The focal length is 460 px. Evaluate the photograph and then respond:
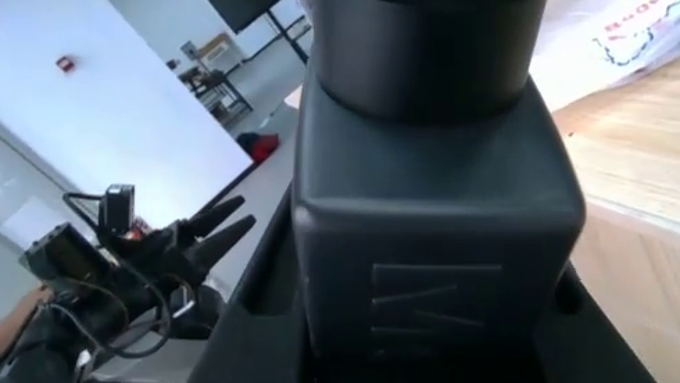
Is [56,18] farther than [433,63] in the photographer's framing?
Yes

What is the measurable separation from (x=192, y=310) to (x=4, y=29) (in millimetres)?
3537

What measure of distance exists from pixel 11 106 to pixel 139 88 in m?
0.816

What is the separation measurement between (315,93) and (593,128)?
0.353m

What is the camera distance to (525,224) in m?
0.056

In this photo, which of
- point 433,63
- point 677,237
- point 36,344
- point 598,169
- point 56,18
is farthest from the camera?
point 56,18

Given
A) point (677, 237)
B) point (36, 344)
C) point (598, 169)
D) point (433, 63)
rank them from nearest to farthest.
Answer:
point (433, 63) → point (677, 237) → point (598, 169) → point (36, 344)

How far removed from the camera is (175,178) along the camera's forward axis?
368.7 centimetres

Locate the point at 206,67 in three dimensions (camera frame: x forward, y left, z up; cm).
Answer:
(432.9, 125.4, 117.2)

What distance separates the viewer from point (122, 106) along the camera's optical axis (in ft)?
11.321

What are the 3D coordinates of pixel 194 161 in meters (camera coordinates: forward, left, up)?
(3.722, 1.168, 0.241)

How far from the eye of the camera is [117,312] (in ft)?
1.558

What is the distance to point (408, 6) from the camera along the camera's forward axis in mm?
54

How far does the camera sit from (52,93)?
327.1 cm

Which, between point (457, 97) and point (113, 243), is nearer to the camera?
point (457, 97)

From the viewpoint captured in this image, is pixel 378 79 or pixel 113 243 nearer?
pixel 378 79

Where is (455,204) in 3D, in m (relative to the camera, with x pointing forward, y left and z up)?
(0.056, -0.015, -0.002)

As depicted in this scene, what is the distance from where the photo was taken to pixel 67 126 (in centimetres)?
334.9

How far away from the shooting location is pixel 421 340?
0.072 meters

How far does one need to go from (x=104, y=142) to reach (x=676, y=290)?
375.5 cm

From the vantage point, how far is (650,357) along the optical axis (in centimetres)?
42.0

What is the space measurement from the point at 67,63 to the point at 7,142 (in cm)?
68.3

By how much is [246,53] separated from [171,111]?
3.964 feet
